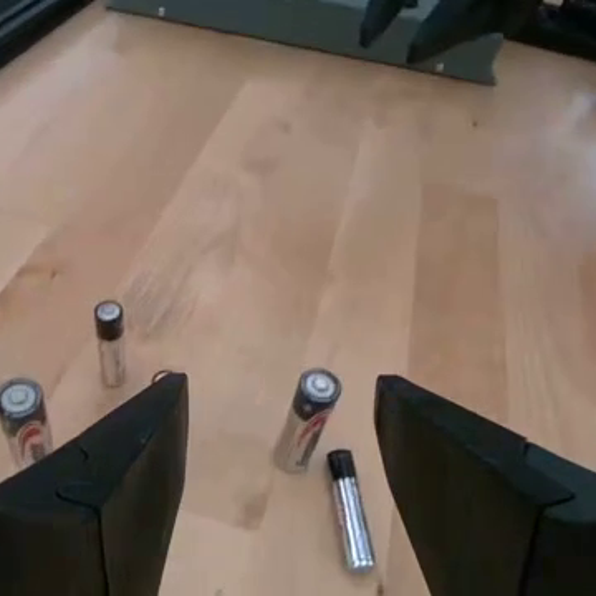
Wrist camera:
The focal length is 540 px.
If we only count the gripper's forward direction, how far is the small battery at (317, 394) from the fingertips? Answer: 57 mm
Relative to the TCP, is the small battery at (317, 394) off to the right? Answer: yes
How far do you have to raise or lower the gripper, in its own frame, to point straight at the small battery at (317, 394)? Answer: down 32 mm
